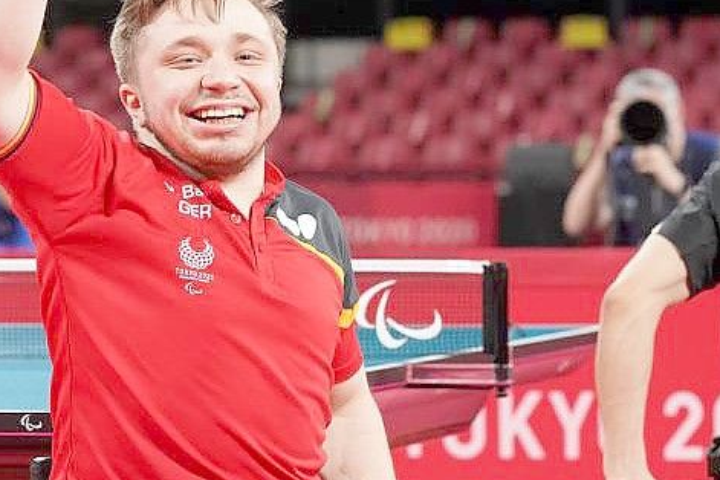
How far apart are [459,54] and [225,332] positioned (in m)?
10.7

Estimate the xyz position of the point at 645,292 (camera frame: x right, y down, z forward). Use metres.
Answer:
(0.44, 0.08, 3.10)

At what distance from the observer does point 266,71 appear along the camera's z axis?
2553 millimetres

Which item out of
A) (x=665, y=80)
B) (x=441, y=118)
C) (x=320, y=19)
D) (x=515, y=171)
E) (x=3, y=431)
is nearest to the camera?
(x=3, y=431)

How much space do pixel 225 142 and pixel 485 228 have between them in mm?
7888

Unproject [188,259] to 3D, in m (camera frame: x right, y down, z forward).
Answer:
(-0.21, 0.02, 2.47)

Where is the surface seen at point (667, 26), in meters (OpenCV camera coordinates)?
(2.03, -1.41, 13.26)

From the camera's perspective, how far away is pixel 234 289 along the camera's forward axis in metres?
2.48

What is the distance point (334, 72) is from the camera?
48.8ft

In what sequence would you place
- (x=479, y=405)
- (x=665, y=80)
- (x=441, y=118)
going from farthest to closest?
(x=441, y=118)
(x=665, y=80)
(x=479, y=405)

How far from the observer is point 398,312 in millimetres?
5118

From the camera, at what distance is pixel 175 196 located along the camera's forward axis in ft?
8.24

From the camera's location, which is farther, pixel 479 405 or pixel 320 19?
pixel 320 19

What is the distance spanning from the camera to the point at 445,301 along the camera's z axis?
5.32m

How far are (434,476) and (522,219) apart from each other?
3.75 meters

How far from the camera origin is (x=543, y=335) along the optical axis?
4.68 m

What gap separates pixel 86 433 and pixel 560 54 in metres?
10.6

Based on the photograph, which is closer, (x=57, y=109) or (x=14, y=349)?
(x=57, y=109)

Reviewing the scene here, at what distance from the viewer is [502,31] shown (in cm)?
1378

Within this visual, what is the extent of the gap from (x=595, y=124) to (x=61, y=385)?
9541mm

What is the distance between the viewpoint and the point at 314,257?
261 centimetres

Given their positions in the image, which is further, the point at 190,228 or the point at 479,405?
the point at 479,405

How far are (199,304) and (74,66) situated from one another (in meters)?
11.1
